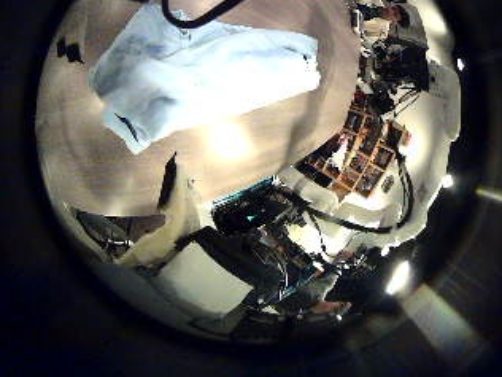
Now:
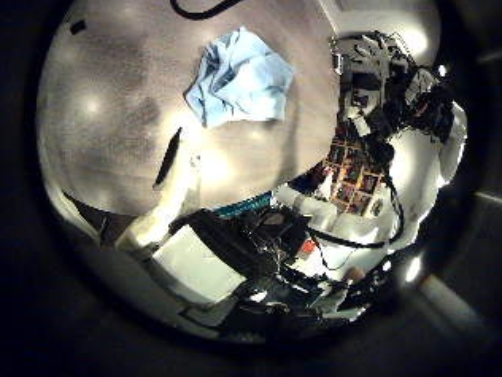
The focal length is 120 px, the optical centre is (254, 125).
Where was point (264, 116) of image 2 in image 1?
[244, 110]
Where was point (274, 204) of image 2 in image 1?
[276, 183]
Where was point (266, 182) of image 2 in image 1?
[259, 173]
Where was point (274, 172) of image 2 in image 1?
[268, 162]
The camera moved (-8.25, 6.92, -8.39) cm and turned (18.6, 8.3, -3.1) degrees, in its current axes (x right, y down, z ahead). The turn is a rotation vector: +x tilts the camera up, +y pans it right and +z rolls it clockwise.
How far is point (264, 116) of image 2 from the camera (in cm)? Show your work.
Match in image 1: (244, 110)
Lens distortion: small
Without the rotation = (244, 110) rotated by (-18.6, -8.3, 3.1) degrees = (226, 148)
Disparity in x = 226 − 264 = -38 px
Pixels from centre = 226 − 254 = -28 px
Depth = (focal length × move right − pixels from centre × move ahead) ÷ disparity = (120 × (-8.25) − (-28) × (-8.39)) ÷ (-38) = (-990 − 234.92) ÷ (-38) = -1224.92 ÷ (-38) = 32.2 cm
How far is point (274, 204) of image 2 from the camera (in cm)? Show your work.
Match in image 1: (276, 183)
Lens distortion: too large to triangulate
Depth by eye ≈ 58.8 cm
